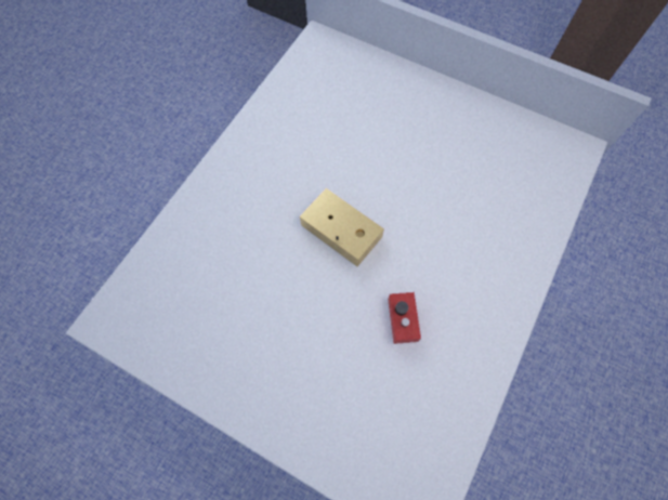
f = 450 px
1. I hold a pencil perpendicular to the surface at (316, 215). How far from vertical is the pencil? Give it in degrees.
Around 0 deg.
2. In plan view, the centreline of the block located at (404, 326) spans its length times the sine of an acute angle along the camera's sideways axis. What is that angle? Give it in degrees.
Around 3 deg.
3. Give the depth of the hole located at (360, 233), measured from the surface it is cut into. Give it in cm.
Around 1.1 cm.
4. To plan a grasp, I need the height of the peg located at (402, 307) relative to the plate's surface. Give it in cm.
Around 1.6 cm.
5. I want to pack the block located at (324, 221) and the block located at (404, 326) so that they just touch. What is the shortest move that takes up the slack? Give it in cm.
Around 8.0 cm.
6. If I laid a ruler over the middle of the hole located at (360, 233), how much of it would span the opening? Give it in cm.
Around 1.8 cm.
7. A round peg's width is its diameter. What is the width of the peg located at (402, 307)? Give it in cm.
Around 2.2 cm.
